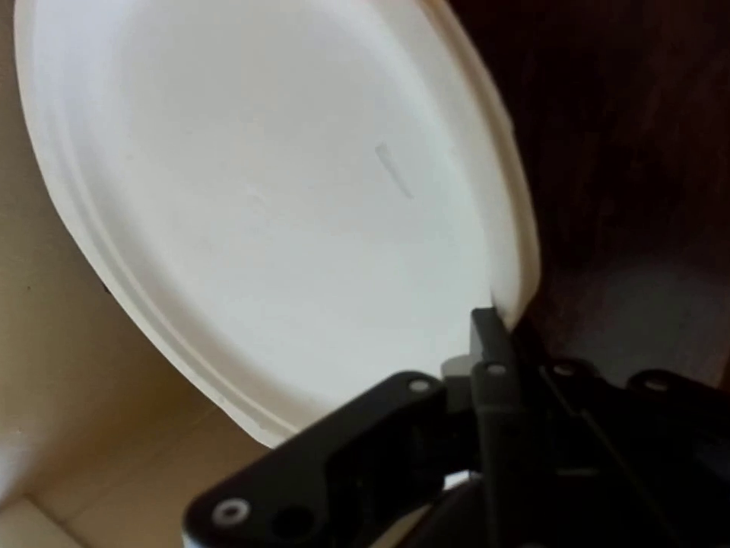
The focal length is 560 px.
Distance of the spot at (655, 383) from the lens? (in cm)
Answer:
11.6
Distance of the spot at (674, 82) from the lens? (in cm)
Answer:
13.5
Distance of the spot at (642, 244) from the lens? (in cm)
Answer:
15.5
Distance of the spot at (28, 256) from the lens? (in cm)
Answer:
38.8
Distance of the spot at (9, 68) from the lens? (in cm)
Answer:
35.3
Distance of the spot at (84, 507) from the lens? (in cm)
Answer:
42.1
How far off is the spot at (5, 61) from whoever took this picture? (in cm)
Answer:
35.0
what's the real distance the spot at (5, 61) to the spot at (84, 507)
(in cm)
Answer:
30.6
